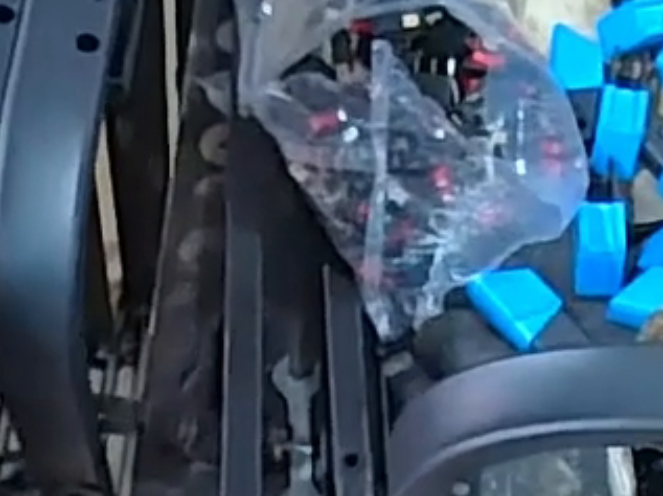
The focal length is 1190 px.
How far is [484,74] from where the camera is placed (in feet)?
2.37

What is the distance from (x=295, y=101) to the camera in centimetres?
70.0

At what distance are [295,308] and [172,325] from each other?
7.5 cm

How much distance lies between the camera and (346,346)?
0.67m

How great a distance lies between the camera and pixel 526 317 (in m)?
0.66

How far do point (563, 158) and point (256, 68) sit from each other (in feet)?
0.62

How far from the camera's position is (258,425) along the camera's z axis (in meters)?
0.64

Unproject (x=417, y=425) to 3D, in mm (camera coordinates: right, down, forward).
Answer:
(28, 58, 390)

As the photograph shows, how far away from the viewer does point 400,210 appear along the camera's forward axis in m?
0.66

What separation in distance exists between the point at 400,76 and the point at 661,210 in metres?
0.19

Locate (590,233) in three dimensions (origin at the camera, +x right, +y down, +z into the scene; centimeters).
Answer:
(14.9, -0.9, 67.4)

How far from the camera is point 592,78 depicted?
2.391ft

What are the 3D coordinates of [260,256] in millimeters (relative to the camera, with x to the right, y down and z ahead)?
(-39, 5, 696)

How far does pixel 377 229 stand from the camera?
2.179 ft

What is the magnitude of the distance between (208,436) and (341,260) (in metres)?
0.12

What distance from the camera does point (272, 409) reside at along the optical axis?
0.67 meters
